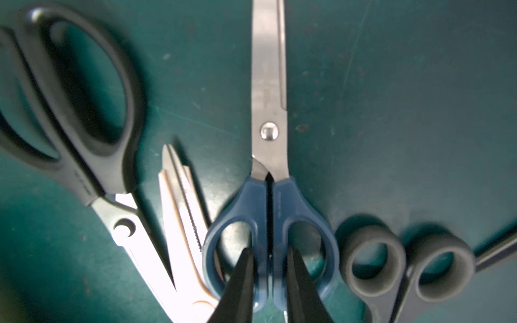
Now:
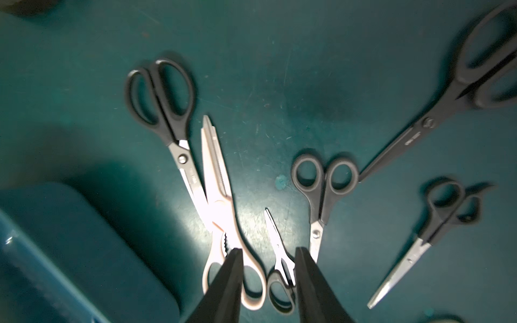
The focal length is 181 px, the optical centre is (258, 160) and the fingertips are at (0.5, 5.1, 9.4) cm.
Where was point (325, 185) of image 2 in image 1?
[408, 284]
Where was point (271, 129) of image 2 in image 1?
[308, 177]
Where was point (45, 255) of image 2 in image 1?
out of view
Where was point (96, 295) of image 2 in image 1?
out of view
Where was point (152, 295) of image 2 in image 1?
out of view
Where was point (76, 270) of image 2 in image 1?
out of view
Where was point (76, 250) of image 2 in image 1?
out of view
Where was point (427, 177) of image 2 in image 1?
out of view
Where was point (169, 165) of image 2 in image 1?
[101, 234]
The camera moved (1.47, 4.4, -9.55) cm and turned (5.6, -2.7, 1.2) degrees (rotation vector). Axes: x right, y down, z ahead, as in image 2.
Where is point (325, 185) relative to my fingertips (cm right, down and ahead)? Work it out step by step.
Match in image 1: (408, 284)
Lens distortion: small
Corrected for the turn = (408, 284) rotated by (-5.6, 2.7, -1.2) degrees = (439, 315)
Parallax in y = 315 - 185 = 130 px
Pixels from centre = 315 - 160 = 155 px
Depth = (focal length * move down - pixels from centre * move ahead) / parallax = (181 * 4.4 - 155 * (-9.55)) / 130 = (796.4 - (-1480.25)) / 130 = 2276.65 / 130 = 17.5 cm
Right of the camera ~ 6.5 cm
Down from the camera ~ 2.2 cm
Offset = (right, down, depth) - fingertips = (6.5, 2.2, 17.5) - (0.5, 5.1, 9.4) = (6.0, -2.9, 8.1) cm
Between the fingers? no
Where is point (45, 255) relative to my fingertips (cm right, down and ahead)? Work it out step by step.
Match in image 1: out of view, so can't triangulate
Depth by eye ~ 14.8 cm
Right of the camera ~ -17.4 cm
Down from the camera ~ 7.3 cm
Offset = (right, down, depth) - fingertips = (-17.4, 7.3, 14.8) - (0.5, 5.1, 9.4) = (-17.9, 2.2, 5.4) cm
Between the fingers? no
